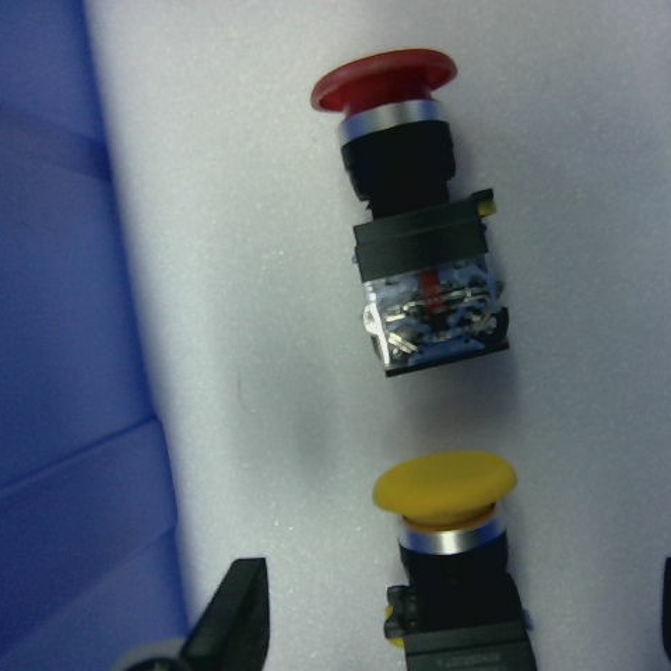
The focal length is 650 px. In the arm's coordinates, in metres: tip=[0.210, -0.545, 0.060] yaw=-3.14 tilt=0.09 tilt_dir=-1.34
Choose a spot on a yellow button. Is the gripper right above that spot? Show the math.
Yellow button: pixel (441, 489)
Spot straight below the gripper: (470, 560)
Gap right in the picture ~ -0.007 m
Gap up in the picture ~ 0.018 m
Picture right, in the arm's axes = (cos(yaw), sin(yaw)) = (cos(-3.14), sin(-3.14)) = (-1.000, -0.002)
Picture up, in the arm's axes = (-sin(yaw), cos(yaw)) = (0.002, -1.000)
Move = gap right * picture right + gap up * picture up = -0.007 * (-1.000, -0.002) + 0.018 * (0.002, -1.000) = (0.007, -0.018) m
Goal = tip + move = (0.210, -0.545) + (0.007, -0.018) = (0.217, -0.563) m
Length of the move = sqrt(0.007**2 + (-0.018)**2) = 0.019 m
Lined up (within 0.02 m)? 0.019 < 0.02, so yes
